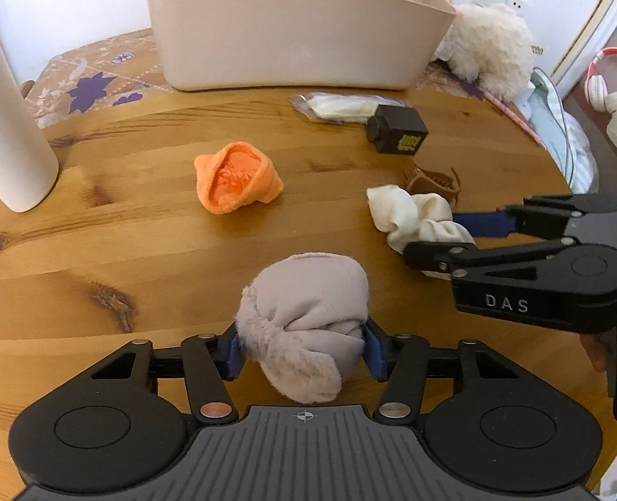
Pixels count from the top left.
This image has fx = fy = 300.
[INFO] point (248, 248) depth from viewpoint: 21 centimeters.
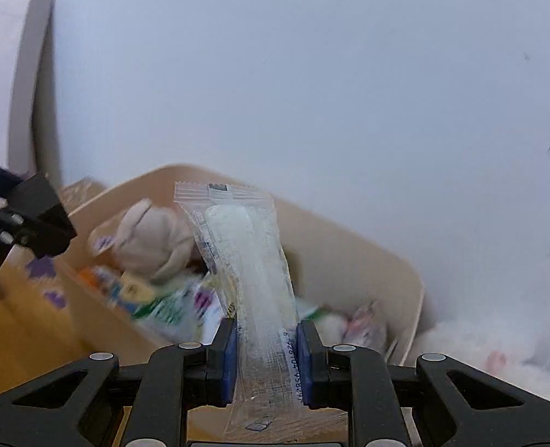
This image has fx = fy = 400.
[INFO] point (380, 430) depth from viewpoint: 6 centimeters.
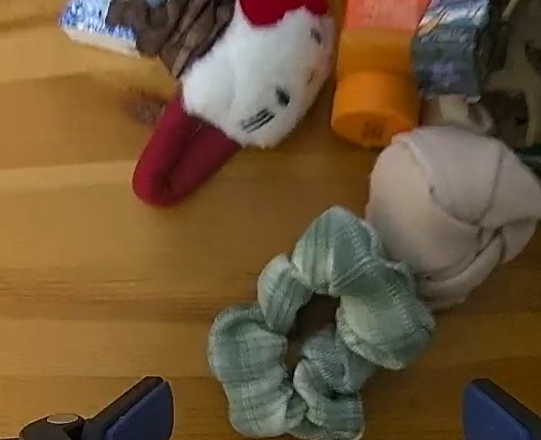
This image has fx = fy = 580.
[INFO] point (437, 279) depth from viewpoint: 21 centimeters.
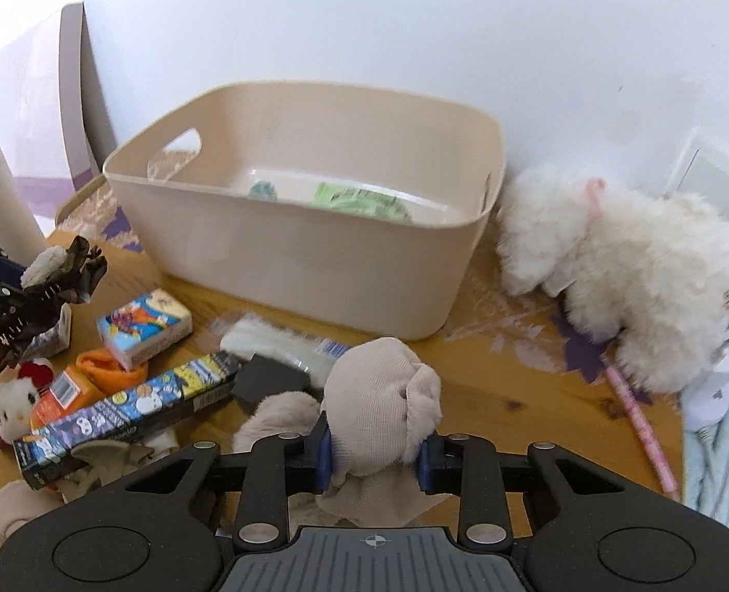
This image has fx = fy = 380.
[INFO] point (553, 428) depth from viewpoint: 23 centimeters.
